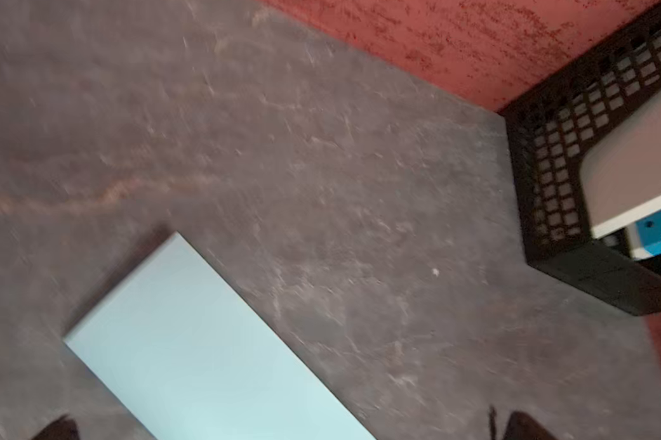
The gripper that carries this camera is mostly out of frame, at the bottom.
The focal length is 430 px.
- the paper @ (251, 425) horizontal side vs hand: Left
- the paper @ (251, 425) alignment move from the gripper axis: Left by 2.7 cm, down by 19.2 cm
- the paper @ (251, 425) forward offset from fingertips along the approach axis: 14.5 cm
